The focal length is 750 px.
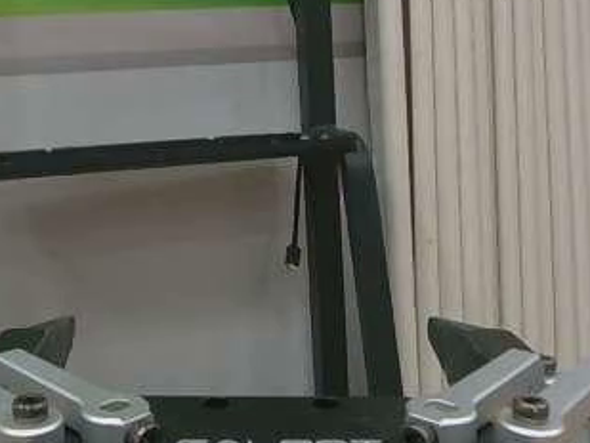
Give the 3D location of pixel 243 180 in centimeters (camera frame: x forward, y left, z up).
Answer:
(116.2, 8.3, 6.5)

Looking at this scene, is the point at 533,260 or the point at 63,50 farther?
the point at 533,260

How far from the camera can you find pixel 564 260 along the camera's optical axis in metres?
1.185

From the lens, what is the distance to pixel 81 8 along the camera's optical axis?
1047mm

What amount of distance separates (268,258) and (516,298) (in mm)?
378

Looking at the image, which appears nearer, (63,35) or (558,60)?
(63,35)

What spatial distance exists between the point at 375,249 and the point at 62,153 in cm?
40.5

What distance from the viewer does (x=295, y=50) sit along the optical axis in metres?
1.158

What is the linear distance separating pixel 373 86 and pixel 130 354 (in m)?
0.549

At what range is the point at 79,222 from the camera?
3.595 feet

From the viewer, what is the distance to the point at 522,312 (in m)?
1.178

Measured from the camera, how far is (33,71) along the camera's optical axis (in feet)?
3.420

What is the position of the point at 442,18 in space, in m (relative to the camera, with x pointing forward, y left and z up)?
(1.071, -0.207, 0.291)

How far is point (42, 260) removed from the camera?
1.089 metres

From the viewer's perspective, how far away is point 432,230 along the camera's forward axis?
111.3cm

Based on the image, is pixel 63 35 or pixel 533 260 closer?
pixel 63 35

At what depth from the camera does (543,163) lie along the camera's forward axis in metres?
1.152

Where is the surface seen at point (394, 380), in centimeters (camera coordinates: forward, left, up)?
(96.8, -12.0, -19.7)

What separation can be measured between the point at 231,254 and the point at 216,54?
1.025ft

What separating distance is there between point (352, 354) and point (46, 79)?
2.042 feet

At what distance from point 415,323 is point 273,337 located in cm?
23.0
